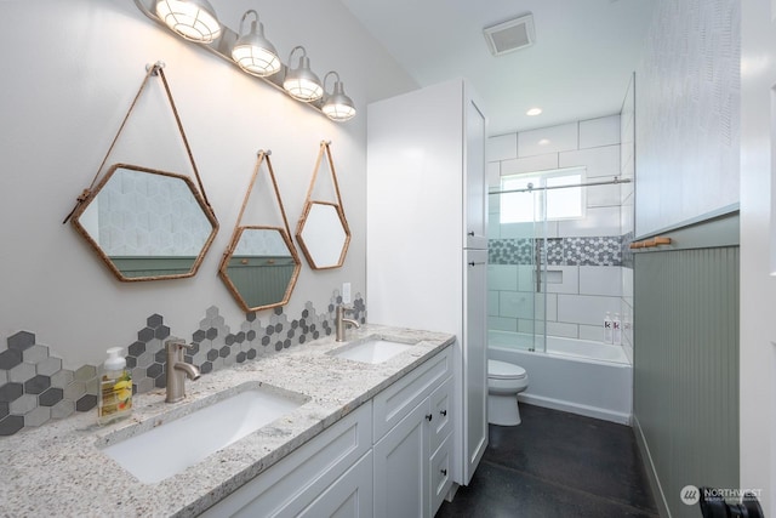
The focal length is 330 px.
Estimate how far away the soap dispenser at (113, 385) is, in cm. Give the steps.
Edges: (117, 346), (114, 421)
Actual size ~ 19.0 cm
Apparent size = sqrt((117 - 114)**2 + (421 - 346)**2) = 75 px
Distance = focal length * actual size / apparent size = 330 * 19.0 / 75 = 83.6 cm
